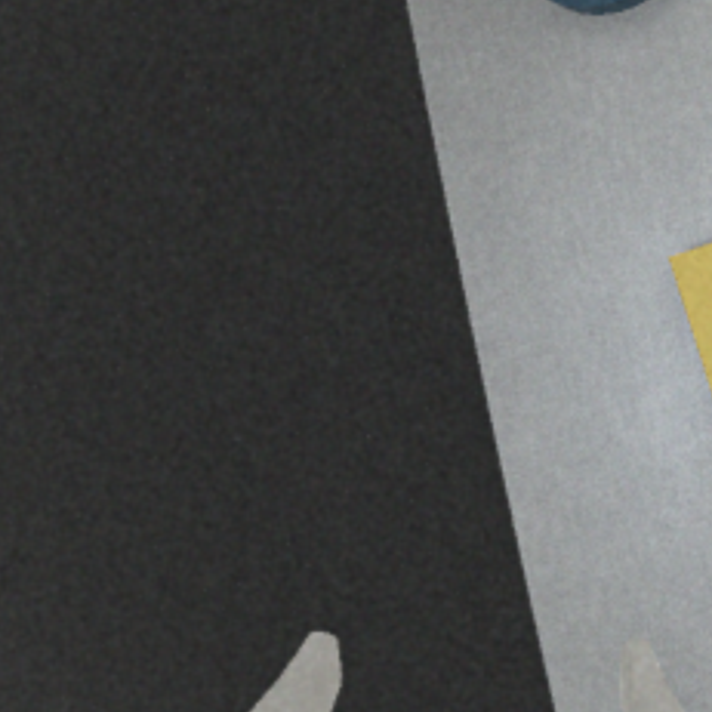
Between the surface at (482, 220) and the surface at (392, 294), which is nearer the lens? surface at (482, 220)
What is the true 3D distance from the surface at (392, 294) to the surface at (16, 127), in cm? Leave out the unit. 144.4
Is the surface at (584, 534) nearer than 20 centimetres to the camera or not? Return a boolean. false
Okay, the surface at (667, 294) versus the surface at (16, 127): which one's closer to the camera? surface at (667, 294)
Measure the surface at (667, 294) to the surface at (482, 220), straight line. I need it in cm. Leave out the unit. 11.2
